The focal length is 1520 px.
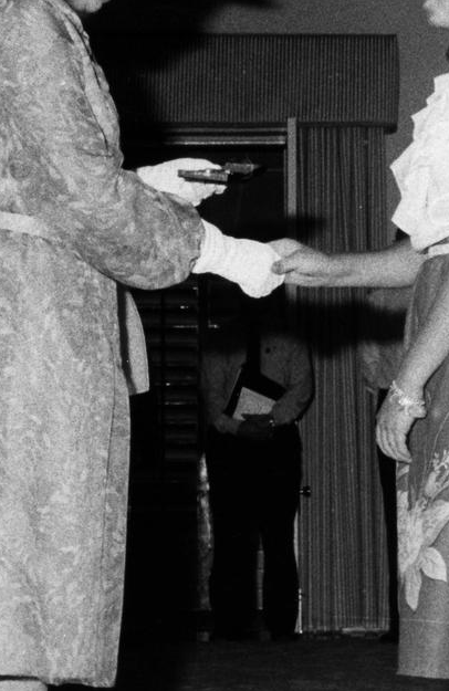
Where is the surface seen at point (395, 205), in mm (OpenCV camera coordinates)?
(654, -537, 5847)

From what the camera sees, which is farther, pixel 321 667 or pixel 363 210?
pixel 363 210

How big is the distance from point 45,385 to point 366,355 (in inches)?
145

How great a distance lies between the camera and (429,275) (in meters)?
1.95

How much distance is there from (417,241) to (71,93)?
1.60 ft

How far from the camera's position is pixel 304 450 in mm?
5735

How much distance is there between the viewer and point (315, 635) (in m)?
5.62

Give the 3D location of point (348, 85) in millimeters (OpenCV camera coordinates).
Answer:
(470, -981, 5790)

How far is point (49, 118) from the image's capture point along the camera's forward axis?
181cm

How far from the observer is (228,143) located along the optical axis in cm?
593

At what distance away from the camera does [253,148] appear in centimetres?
600

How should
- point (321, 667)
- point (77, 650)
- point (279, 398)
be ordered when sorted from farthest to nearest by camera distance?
point (279, 398) > point (321, 667) > point (77, 650)

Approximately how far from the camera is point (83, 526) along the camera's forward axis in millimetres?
1852

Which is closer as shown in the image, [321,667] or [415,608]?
[415,608]

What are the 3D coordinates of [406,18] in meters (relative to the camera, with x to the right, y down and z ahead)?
(0.70, -1.25, 5.87)

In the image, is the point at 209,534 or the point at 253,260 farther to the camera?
the point at 209,534

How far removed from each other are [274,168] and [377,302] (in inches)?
29.5

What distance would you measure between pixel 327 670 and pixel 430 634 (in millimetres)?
2809

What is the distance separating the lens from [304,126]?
580cm

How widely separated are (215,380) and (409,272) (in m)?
3.43

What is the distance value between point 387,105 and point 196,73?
28.8 inches

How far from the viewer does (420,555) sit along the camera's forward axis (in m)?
1.87

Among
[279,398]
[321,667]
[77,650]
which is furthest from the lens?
[279,398]
